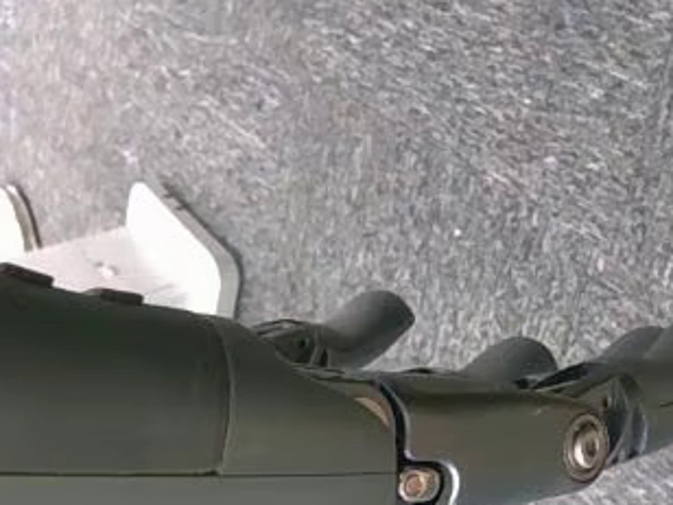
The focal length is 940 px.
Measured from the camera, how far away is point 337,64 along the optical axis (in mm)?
1063

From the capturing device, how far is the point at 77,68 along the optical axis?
171.1cm

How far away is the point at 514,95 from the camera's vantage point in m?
0.836

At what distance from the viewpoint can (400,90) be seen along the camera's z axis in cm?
97.3

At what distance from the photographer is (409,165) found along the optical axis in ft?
3.185

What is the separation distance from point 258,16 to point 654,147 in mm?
628

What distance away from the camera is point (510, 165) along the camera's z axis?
0.848 m

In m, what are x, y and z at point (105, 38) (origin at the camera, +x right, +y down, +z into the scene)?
(-0.365, -0.351, 1.604)

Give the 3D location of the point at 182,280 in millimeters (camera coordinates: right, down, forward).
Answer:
(-201, 37, 1339)

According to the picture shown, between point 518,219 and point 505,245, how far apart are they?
0.031 m

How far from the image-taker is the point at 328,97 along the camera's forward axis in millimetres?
1080

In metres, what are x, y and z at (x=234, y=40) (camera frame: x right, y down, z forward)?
(-0.126, -0.277, 1.253)

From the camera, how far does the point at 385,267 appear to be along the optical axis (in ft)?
3.350

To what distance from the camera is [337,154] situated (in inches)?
42.47
